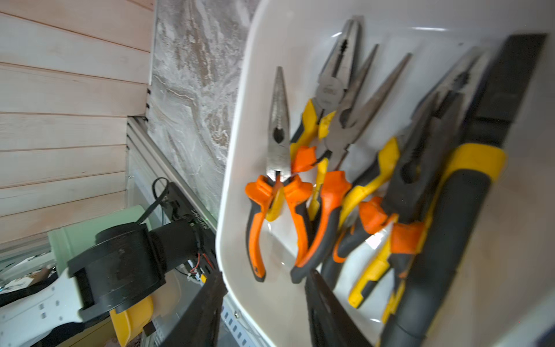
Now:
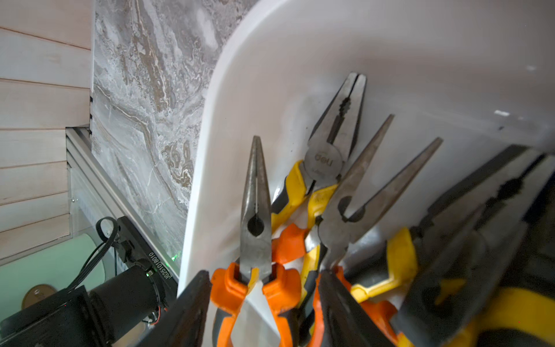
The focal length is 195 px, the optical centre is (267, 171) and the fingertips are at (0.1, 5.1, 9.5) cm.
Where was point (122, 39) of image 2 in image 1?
[177, 34]
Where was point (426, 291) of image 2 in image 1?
[403, 168]
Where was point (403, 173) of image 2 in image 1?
[385, 82]
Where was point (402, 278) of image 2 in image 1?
[389, 171]
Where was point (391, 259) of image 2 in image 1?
[381, 159]
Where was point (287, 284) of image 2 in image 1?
[302, 186]
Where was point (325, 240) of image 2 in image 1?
[329, 145]
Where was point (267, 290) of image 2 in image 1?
[287, 189]
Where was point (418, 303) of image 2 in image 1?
[398, 180]
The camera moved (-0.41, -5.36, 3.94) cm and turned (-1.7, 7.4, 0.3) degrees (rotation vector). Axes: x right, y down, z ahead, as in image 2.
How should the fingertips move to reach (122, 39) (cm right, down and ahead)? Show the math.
In image 1: (177, 34)
Lens distortion: small, but non-square pixels can throw off triangulation
Depth by eye ≈ 21.1 cm
Right of the camera ≈ -15.7 cm
Down from the camera ≈ -13.4 cm
Offset = (right, down, depth) − fingertips = (-15.7, -13.4, 21.1) − (0.1, 5.1, 9.5) = (-15.8, -18.5, 11.6) cm
Between the fingers? no
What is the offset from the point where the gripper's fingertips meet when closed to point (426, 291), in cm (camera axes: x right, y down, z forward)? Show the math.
In image 1: (403, 168)
Lens distortion: small
With the camera's turn undone = (403, 168) rotated by (1.7, -7.4, -0.3) degrees = (369, 162)
Shift in y = 162 − 291 = -129 px
Pixels from centre = 162 − 171 = -9 px
Depth = (focal length × move down − pixels from centre × move ahead) / shift = (195 × (-5.36) − (-9) × 3.94) / (-129) = (-1045.2 − (-35.46)) / (-129) = -1009.74 / (-129) = 7.8 cm
Right of the camera ≈ 6.5 cm
Down from the camera ≈ 4.5 cm
Offset = (right, down, depth) − fingertips = (6.5, 4.5, 7.8) − (0.1, 5.1, 9.5) = (6.4, -0.6, -1.7) cm
Between the fingers? no
